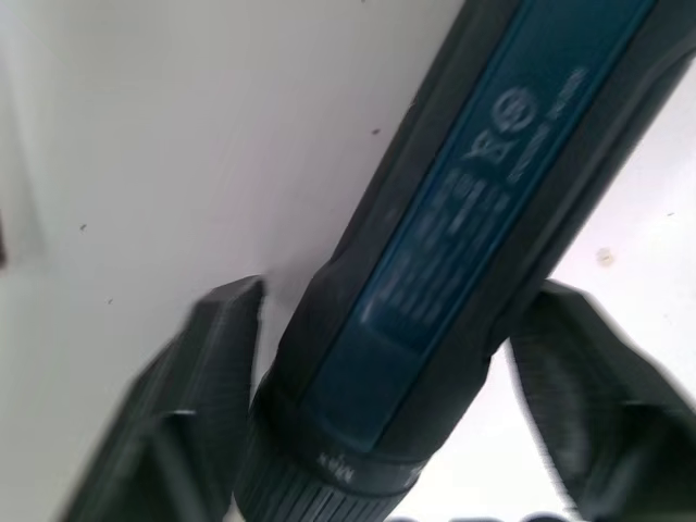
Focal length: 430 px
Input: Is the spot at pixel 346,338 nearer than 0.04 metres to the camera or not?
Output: nope
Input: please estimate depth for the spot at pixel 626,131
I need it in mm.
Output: Maybe 62 millimetres.
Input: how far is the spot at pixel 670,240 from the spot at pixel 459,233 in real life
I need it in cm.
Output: Somewhere around 6.2 centimetres.
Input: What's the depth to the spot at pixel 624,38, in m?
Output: Close to 0.061 metres.
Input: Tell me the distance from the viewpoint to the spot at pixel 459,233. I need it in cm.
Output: The depth is 6.5 centimetres.
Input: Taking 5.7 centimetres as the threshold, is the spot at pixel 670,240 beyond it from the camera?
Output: yep
